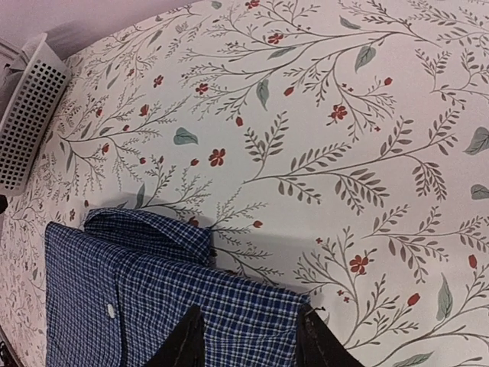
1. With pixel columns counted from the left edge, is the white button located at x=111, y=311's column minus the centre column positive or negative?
negative
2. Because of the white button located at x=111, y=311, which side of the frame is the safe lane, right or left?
right
